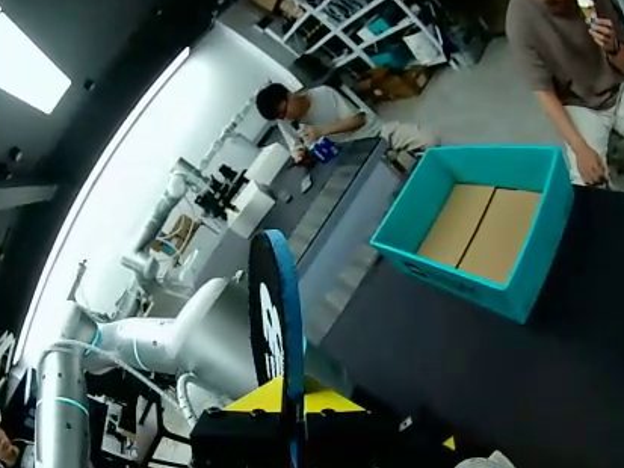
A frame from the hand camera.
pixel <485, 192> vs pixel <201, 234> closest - pixel <485, 192>
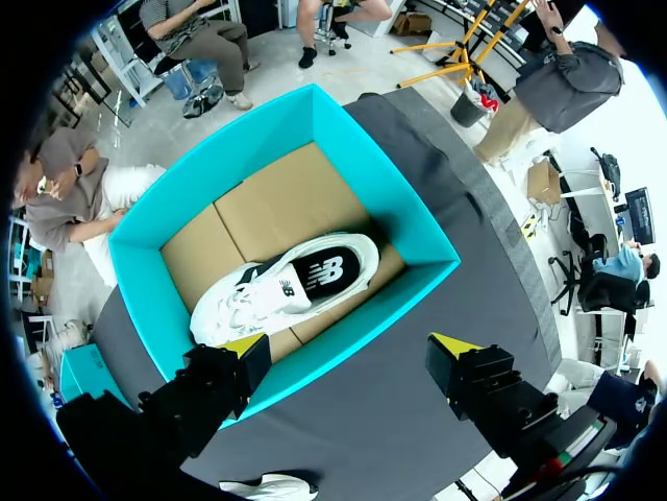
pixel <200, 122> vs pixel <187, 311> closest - pixel <187, 311>
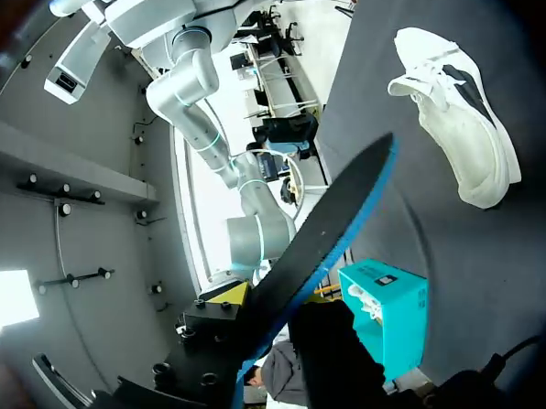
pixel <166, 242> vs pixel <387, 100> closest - pixel <387, 100>
